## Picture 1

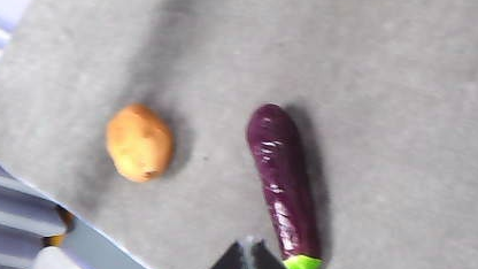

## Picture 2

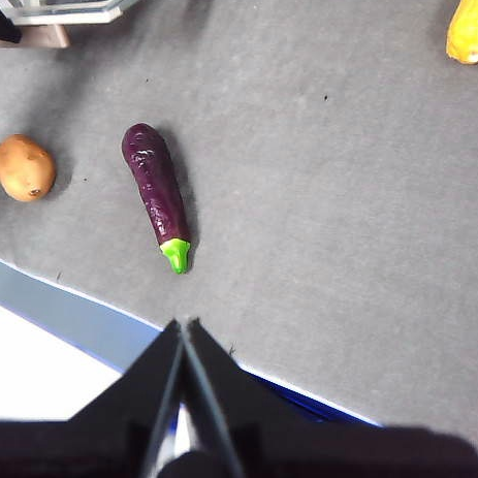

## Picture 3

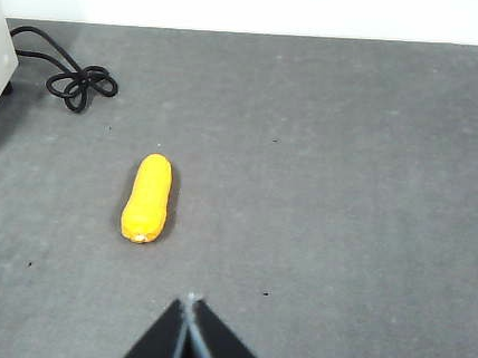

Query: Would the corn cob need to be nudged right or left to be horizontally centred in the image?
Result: right
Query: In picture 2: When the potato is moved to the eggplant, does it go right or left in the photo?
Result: right
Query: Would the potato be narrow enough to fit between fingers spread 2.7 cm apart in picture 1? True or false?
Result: False
